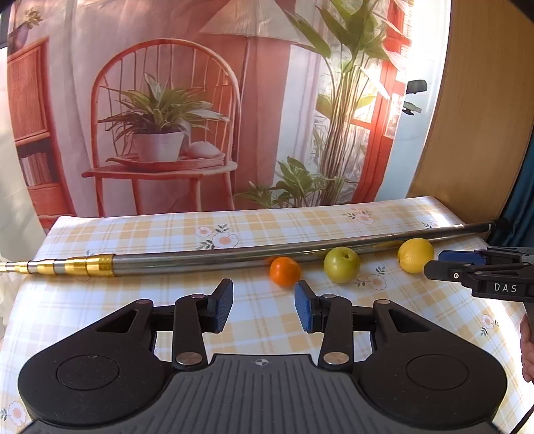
Suppose the orange at 284,271 is pushed on its left side, camera view. Does it slide toward the lemon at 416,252?
=> yes
To line the lemon up vertically with the orange at 284,271 in the picture, must the lemon slide to the right?
=> no
